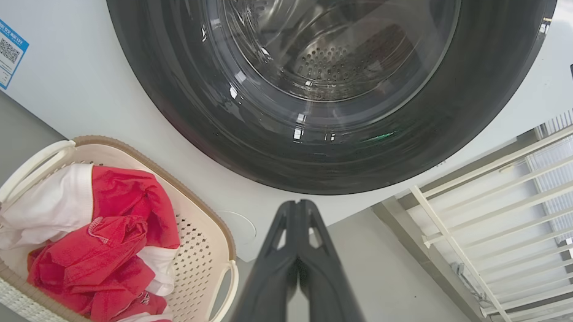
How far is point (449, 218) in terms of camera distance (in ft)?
5.68

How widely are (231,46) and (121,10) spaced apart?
0.437 feet

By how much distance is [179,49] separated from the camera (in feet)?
1.21

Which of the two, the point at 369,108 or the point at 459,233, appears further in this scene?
the point at 459,233

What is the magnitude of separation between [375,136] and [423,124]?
2.56 inches

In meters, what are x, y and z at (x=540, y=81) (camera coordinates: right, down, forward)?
(0.324, -0.101, 0.349)

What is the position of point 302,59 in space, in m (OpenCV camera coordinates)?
(0.024, -0.143, 0.422)

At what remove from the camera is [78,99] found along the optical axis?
45.8 cm

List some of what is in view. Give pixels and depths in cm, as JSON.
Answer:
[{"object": "basket", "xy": [202, 236], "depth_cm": 51.6}, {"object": "clothes", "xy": [98, 244], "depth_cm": 35.4}, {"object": "white railing", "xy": [528, 219], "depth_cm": 164.4}, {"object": "door", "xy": [503, 95], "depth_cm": 33.0}]

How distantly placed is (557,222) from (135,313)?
2197mm

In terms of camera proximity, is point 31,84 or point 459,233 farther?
point 459,233

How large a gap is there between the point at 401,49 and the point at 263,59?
0.19 metres

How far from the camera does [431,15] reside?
33.7cm

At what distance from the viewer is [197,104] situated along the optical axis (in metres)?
0.41

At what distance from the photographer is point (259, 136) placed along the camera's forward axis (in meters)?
0.43

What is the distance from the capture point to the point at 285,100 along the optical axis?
1.457ft

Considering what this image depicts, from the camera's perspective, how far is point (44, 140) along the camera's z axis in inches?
19.24
